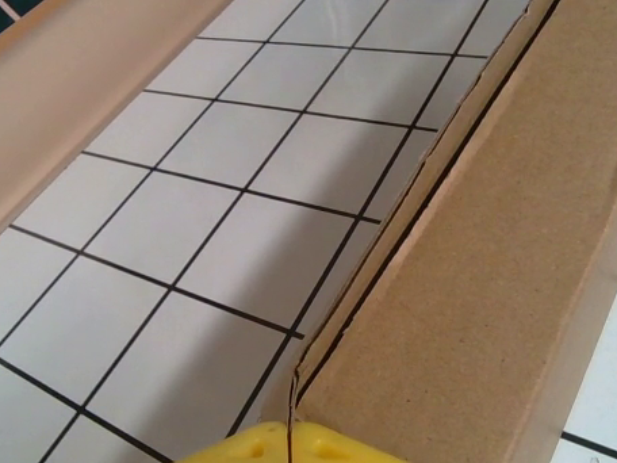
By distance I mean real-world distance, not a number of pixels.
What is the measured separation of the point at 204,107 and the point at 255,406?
0.316 meters

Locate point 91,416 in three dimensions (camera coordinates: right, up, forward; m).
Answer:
(-0.135, -0.114, 0.318)

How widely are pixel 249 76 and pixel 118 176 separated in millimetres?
165

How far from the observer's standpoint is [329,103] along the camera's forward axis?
476 millimetres

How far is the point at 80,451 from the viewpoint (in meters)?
0.303

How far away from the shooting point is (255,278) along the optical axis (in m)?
0.363

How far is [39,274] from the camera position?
41.3cm

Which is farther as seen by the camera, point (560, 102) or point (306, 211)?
point (306, 211)

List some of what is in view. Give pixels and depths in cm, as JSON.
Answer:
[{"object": "white tiled table", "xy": [118, 282], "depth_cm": 38.9}, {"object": "plain brown cardboard box", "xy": [524, 241], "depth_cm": 15.3}]

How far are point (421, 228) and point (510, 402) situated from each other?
0.053 meters

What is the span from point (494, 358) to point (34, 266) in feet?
1.280

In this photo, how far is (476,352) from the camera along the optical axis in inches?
5.53

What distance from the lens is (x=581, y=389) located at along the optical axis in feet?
0.886

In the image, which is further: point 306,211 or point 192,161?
point 192,161

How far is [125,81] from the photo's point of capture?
22.71 inches

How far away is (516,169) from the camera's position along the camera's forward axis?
167 millimetres

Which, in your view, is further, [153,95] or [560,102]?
[153,95]

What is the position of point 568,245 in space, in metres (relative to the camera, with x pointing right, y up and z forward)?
(0.072, -0.004, 0.152)
